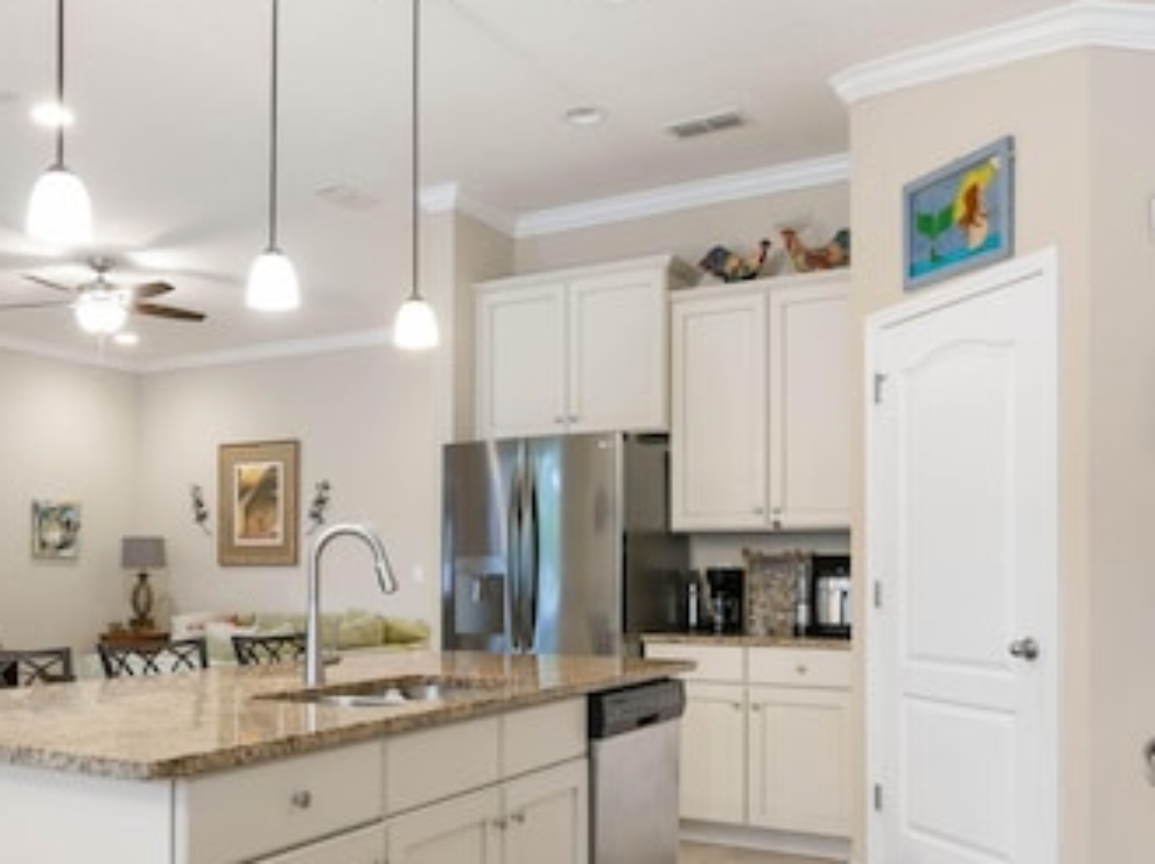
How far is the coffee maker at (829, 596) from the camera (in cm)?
471.5
